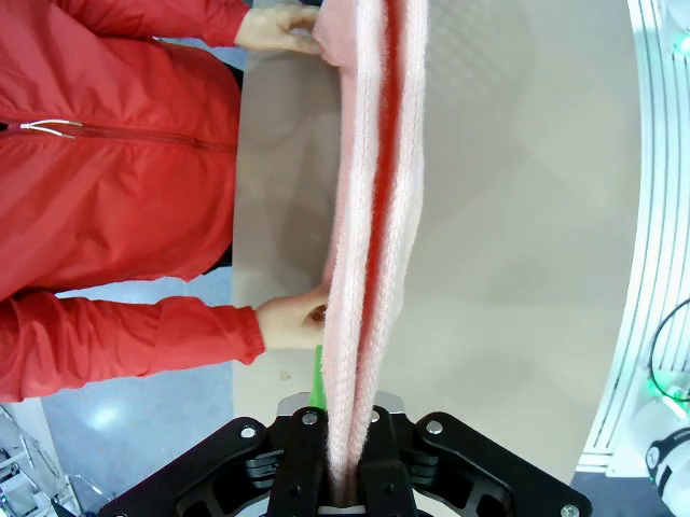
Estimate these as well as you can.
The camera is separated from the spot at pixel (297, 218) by 22.6 inches.
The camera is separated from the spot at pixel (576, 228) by 17.8 inches.
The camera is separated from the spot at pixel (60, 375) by 14.3 inches.
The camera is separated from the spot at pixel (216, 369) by 70.3 inches.
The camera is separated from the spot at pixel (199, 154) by 19.8 inches.
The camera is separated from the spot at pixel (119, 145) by 14.9 inches.
